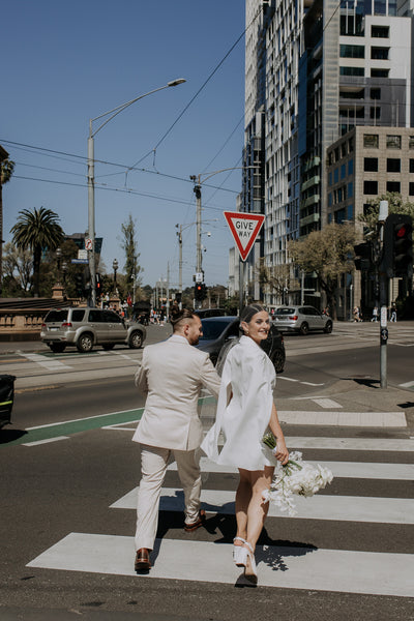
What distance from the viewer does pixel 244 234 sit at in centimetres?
895

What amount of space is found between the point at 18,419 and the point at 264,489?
688 cm

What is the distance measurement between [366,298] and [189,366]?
206 ft

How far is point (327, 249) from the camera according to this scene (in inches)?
2205

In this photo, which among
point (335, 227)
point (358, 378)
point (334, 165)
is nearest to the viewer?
point (358, 378)

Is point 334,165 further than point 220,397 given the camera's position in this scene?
Yes

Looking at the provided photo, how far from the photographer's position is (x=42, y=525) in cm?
481

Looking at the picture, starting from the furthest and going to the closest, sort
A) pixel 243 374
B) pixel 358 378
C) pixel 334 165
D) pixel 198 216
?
pixel 334 165 → pixel 198 216 → pixel 358 378 → pixel 243 374

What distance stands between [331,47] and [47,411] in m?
74.2

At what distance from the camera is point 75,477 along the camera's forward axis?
626 cm

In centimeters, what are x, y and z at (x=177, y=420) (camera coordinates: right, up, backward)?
(-21, -78, -422)

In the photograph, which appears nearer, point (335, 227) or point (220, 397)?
point (220, 397)

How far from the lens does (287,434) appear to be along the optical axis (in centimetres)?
872

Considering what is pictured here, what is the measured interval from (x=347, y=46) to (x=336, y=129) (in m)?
10.3

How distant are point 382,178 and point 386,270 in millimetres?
56261

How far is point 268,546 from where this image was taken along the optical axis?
4371mm

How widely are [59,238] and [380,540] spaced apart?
5994 cm

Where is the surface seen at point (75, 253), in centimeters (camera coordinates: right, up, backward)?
(-1754, 763, -7950)

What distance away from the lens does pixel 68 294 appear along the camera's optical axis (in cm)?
6981

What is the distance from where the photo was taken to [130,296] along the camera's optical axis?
243 ft

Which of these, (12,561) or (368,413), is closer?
(12,561)

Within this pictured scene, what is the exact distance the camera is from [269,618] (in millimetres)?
3342

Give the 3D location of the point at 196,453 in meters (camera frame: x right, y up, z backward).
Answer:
(-0.08, -1.05, -4.39)
